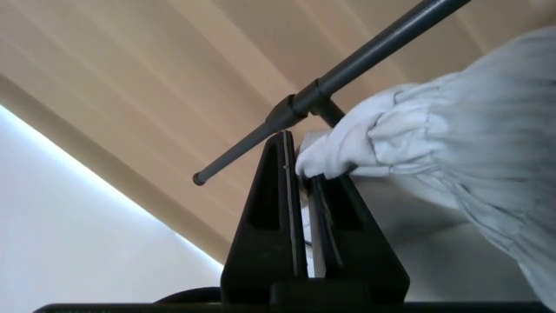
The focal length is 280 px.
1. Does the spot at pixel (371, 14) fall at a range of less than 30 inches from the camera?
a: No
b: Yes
b
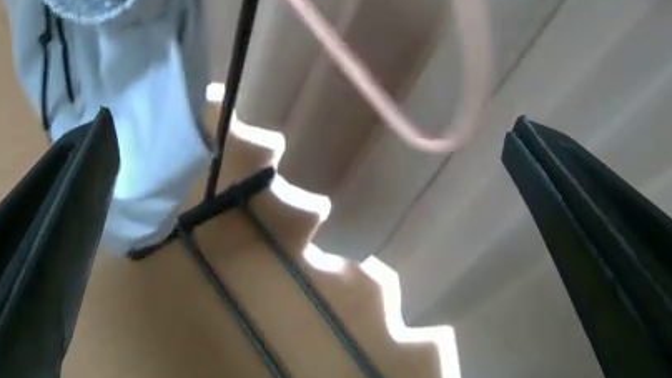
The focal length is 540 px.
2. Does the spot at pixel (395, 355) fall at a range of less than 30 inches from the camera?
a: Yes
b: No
b
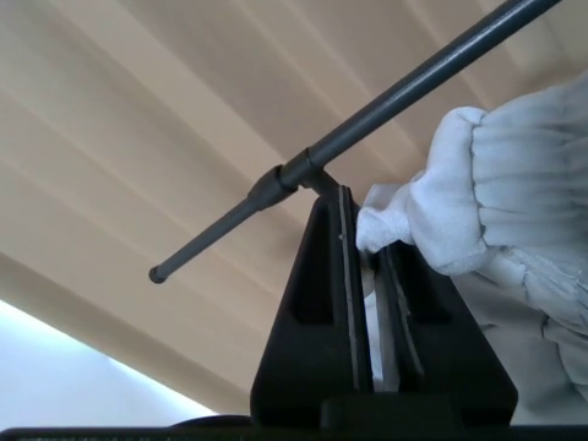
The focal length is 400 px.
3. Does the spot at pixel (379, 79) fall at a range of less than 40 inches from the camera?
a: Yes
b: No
a
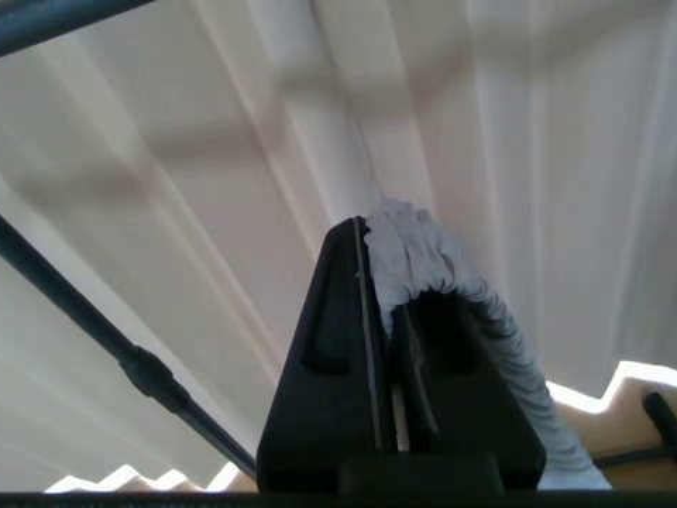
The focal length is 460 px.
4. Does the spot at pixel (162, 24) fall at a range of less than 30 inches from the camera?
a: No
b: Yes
b
